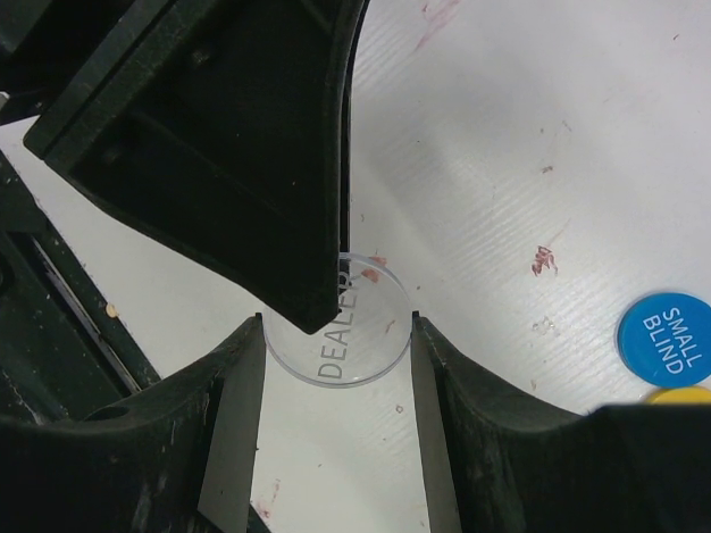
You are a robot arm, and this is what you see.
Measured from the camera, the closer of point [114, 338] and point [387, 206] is point [387, 206].
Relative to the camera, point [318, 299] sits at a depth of 12.5cm.
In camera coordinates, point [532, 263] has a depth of 24.3cm.
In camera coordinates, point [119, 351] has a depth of 29.5cm.
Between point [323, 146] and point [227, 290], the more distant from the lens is point [227, 290].
